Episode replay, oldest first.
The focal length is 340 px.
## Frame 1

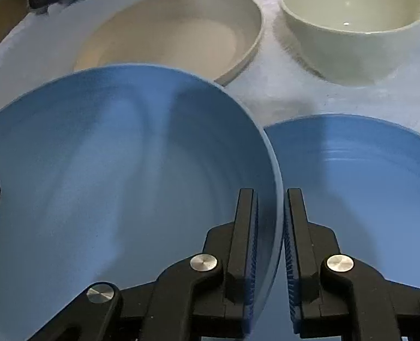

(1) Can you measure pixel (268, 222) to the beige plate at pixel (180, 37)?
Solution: roughly 269 millimetres
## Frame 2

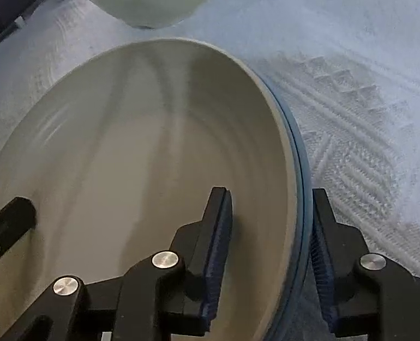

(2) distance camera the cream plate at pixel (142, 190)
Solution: roughly 166 millimetres
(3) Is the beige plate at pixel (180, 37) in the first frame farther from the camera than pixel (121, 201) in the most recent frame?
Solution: yes
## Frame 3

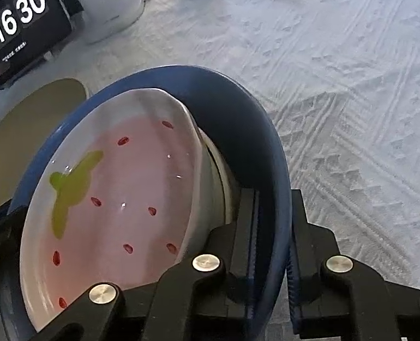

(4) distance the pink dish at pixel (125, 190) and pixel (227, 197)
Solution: roughly 66 millimetres
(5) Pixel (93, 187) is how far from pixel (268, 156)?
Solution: roughly 106 millimetres
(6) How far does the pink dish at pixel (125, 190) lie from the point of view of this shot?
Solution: roughly 169 millimetres
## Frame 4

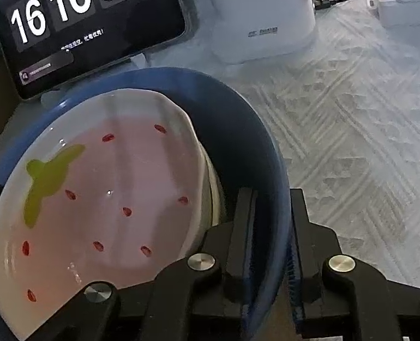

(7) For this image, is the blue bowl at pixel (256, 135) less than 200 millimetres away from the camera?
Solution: yes
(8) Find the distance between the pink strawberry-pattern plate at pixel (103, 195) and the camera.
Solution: roughly 171 millimetres
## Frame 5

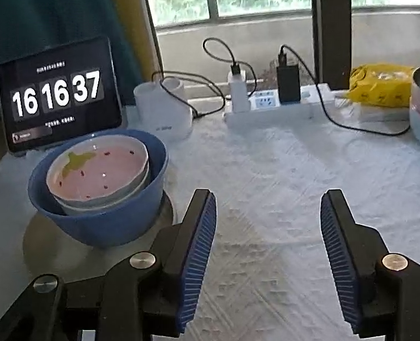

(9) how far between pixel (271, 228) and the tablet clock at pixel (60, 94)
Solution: roughly 447 millimetres
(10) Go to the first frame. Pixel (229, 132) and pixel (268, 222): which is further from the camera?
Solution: pixel (229, 132)
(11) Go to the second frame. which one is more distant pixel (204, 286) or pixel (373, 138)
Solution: pixel (373, 138)
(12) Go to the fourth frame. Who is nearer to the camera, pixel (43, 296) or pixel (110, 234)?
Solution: pixel (43, 296)
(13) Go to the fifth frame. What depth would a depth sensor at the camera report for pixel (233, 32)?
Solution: roughly 1934 millimetres
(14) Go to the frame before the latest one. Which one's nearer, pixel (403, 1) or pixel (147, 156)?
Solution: pixel (147, 156)
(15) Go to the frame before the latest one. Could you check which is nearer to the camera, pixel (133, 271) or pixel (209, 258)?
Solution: pixel (209, 258)
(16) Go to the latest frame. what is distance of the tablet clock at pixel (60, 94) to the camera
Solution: roughly 574 millimetres
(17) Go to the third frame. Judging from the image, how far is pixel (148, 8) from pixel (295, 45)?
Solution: roughly 271 millimetres
